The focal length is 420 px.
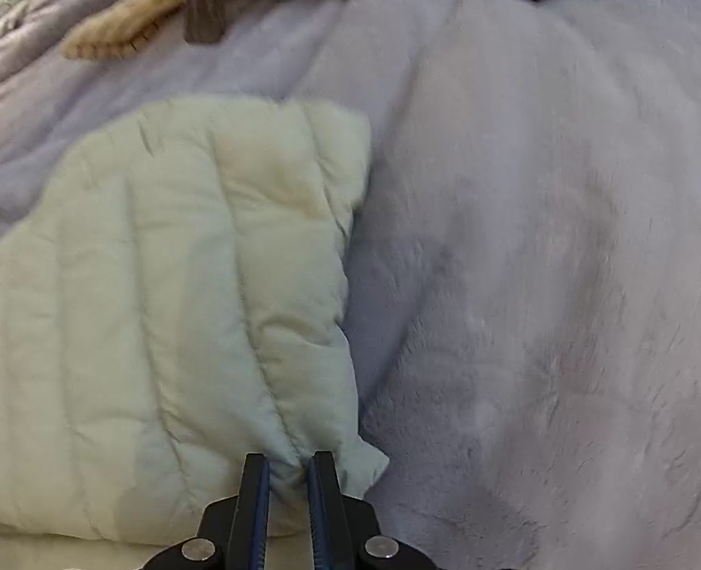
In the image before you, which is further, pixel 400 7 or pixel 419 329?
pixel 400 7

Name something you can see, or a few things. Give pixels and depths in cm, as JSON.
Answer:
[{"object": "bedspread", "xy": [605, 235], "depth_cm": 14.5}]

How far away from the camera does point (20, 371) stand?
134 mm

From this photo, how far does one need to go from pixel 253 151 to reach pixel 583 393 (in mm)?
151

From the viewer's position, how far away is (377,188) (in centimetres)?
18.4

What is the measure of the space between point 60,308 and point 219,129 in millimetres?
103

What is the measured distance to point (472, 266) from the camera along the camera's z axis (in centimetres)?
15.4

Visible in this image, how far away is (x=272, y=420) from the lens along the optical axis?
11.7 cm

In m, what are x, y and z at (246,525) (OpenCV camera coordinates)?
(-0.021, 0.050, 0.078)

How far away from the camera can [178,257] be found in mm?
143

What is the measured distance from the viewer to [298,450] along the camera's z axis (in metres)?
0.12

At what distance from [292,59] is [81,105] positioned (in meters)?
0.26

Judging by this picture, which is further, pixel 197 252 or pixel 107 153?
pixel 107 153

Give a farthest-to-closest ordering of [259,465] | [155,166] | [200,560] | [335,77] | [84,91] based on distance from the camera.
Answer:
[84,91] > [335,77] > [155,166] > [259,465] > [200,560]

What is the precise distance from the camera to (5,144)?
40.1cm

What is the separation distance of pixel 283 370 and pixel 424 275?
65mm

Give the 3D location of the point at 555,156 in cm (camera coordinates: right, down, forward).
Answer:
(9.0, -5.9, 16.5)

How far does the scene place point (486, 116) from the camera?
0.18 m
